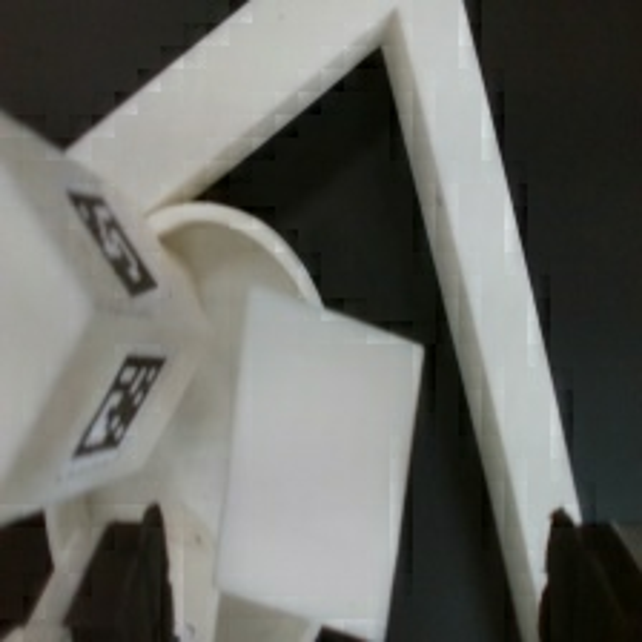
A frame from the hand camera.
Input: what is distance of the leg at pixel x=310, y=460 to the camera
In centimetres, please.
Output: Roughly 8.8 centimetres from the viewpoint.
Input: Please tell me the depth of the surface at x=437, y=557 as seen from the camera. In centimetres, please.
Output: Looks like 18.8 centimetres.
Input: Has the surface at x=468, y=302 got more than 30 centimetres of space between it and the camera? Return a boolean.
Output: False
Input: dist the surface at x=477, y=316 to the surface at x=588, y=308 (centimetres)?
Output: The distance is about 6.6 centimetres.
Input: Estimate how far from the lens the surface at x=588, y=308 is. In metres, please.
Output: Around 0.186 metres.
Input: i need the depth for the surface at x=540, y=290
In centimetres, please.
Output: Maybe 18.4 centimetres.
